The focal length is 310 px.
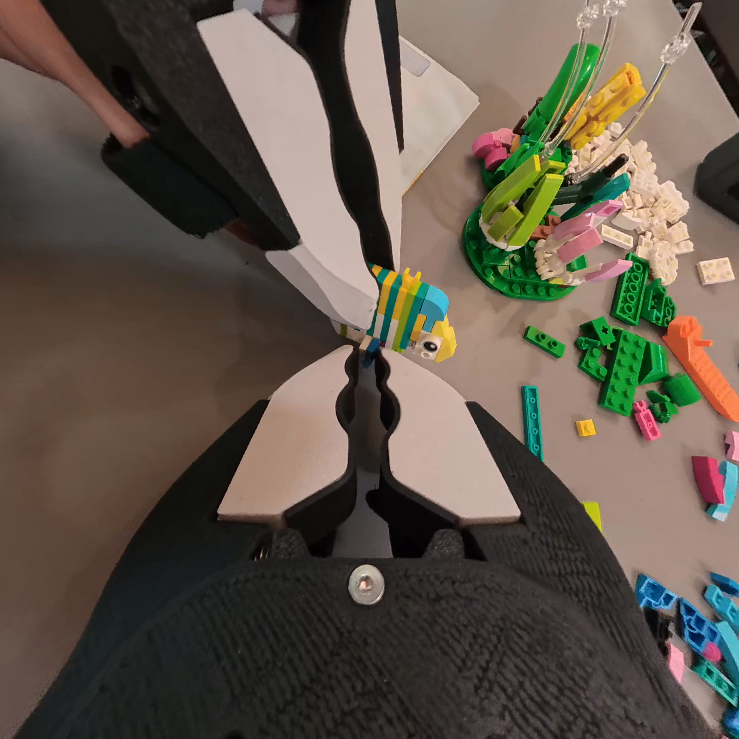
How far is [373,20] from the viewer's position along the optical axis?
87mm

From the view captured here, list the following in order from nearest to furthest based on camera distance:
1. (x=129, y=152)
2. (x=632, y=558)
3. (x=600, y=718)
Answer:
(x=600, y=718), (x=129, y=152), (x=632, y=558)

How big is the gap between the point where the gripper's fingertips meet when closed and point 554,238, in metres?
0.11

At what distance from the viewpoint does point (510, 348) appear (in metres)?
0.17

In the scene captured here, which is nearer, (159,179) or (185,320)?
(159,179)

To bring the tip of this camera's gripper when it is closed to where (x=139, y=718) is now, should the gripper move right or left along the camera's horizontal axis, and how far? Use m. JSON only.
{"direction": "left", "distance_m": 0.027}

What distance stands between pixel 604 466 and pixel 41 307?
0.28 m

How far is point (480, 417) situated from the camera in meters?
0.09

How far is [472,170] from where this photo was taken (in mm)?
192

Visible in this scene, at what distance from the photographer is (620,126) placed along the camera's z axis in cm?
22.3

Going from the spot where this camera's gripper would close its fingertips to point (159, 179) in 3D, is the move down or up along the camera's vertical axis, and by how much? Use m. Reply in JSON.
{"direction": "up", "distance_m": 0.036}

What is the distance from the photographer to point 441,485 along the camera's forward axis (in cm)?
7.0

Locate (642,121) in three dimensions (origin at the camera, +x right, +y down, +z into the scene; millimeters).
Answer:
(209, -189, 237)

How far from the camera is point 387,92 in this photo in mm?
98

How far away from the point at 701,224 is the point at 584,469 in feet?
0.70

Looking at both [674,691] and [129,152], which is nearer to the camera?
[674,691]

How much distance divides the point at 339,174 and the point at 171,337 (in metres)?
0.10

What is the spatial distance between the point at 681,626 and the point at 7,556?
294 mm

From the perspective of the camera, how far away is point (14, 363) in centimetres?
12.1

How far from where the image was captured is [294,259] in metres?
0.08

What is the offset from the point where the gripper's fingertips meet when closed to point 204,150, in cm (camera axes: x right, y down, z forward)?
(-3.0, -3.3, -8.7)

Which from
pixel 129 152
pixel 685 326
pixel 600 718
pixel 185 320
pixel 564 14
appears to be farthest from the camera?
pixel 564 14

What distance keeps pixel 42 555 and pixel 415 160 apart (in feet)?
0.82

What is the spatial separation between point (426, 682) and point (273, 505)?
40 mm

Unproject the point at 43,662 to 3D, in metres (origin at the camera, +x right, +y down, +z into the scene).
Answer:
(-0.110, 0.099, 0.105)

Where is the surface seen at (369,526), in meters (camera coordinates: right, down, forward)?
(0.000, 0.069, 0.137)

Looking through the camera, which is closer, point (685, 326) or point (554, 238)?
point (554, 238)
